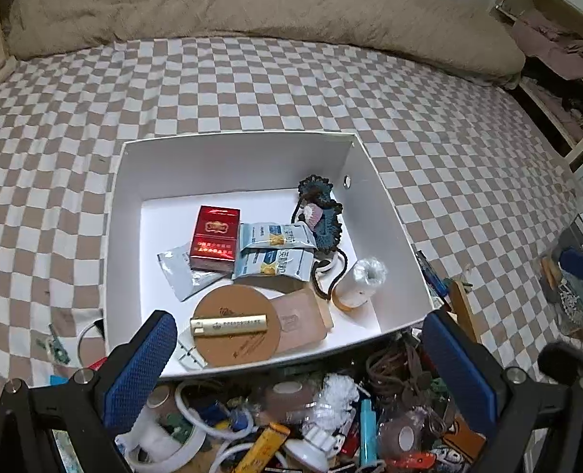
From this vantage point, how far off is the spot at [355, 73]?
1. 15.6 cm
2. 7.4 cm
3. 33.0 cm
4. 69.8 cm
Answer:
4
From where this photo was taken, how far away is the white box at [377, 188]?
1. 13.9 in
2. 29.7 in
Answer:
1
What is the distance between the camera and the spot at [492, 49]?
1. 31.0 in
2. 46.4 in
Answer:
1
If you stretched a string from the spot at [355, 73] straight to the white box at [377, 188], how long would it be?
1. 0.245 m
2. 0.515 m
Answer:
2
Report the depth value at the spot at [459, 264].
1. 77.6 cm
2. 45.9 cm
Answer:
2
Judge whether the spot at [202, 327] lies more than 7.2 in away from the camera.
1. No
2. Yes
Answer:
2
